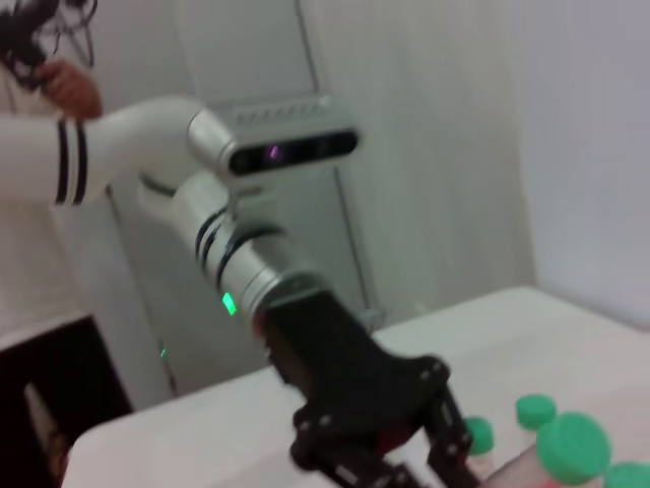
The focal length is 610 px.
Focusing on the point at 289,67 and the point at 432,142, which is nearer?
the point at 432,142

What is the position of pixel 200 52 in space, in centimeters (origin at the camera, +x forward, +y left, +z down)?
(169.3, 35.9, -52.9)

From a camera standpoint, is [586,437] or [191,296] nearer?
[586,437]

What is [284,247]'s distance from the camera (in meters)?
0.355

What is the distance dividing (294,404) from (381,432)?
0.423m

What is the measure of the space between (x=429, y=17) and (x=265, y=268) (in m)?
0.797

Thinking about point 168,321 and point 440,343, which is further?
point 168,321

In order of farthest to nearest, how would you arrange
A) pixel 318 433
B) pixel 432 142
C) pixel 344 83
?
pixel 344 83 > pixel 432 142 > pixel 318 433

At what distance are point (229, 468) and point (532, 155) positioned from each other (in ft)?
1.704

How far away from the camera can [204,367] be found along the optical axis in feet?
6.266

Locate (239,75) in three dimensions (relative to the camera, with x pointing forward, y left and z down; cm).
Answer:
(172.3, 25.8, -47.4)

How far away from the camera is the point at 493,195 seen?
968 mm

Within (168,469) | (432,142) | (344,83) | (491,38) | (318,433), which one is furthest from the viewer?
(344,83)

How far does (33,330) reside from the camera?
1180 mm

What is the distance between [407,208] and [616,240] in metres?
0.674

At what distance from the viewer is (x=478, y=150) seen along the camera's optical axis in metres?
0.972

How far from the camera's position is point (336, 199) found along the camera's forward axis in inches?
72.34

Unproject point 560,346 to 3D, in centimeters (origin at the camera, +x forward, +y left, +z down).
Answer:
(67.4, -24.8, 10.9)

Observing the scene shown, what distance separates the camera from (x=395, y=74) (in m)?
1.202

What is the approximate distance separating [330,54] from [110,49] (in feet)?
1.953

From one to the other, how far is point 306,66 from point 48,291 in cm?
92.9

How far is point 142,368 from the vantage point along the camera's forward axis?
70.11 inches

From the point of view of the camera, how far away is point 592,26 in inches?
24.31
